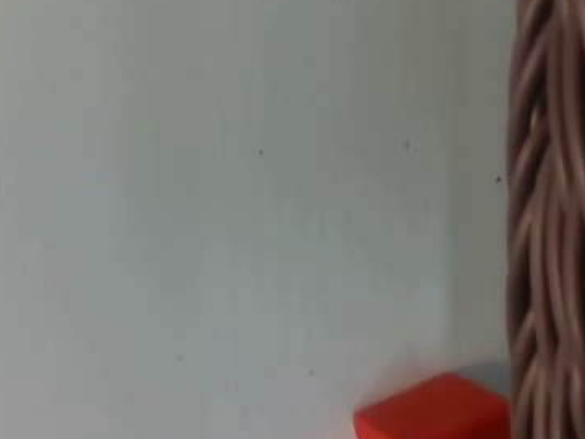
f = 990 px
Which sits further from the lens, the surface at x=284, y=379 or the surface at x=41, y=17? The surface at x=284, y=379
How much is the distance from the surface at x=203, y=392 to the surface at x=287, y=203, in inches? 1.9 inches
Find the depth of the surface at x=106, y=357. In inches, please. 8.7 inches
